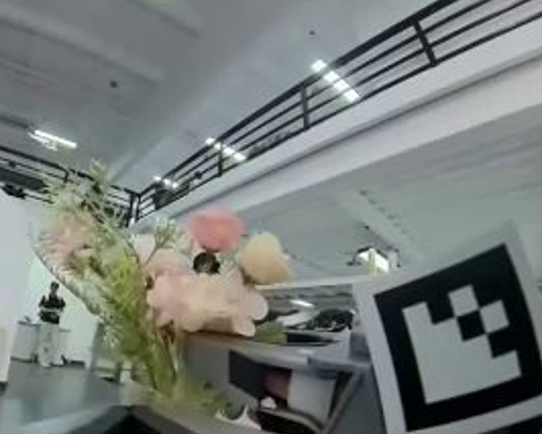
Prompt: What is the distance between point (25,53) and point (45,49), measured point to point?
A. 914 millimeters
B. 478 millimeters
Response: B

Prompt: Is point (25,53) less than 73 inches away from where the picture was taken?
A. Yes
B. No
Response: B

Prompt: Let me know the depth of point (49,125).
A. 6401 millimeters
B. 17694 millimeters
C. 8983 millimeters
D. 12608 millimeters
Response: A

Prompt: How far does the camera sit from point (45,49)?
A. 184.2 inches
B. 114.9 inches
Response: A

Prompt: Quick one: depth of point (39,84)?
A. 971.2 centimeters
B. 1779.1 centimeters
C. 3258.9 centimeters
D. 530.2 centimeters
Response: D

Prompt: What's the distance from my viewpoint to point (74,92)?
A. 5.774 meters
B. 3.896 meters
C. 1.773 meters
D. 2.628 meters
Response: A

